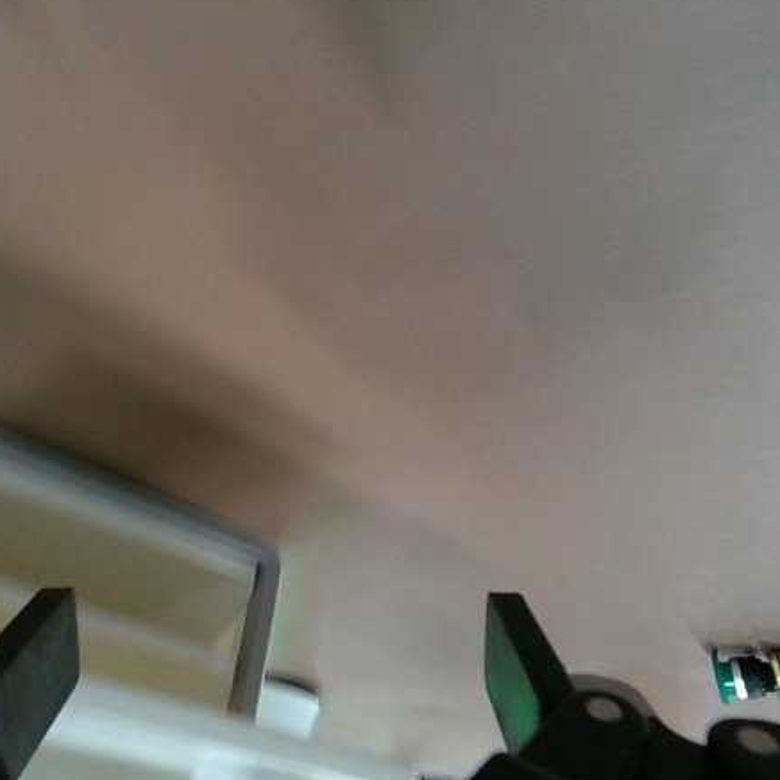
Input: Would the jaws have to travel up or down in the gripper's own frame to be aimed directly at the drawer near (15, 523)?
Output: For pointing at the drawer near (15, 523), the required vertical shift in the gripper's frame is down.
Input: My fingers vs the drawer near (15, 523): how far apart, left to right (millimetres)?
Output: Seen from the wrist camera, the drawer near (15, 523) is offset from the fingertips by 184 mm to the left.
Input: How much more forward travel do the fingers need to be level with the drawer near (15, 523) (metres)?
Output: The gripper's remaining advance to be level with the drawer near (15, 523) is 0.264 m.
